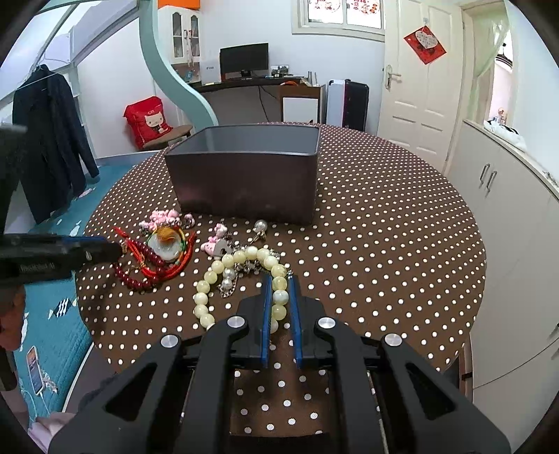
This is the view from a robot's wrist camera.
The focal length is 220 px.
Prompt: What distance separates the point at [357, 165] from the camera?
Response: 0.30 m

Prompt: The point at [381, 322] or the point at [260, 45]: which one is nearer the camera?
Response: the point at [381, 322]

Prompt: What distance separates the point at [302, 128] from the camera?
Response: 0.23 m

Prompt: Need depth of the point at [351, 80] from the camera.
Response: 1.62 m

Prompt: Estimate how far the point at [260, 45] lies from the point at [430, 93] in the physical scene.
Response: 1.68 m

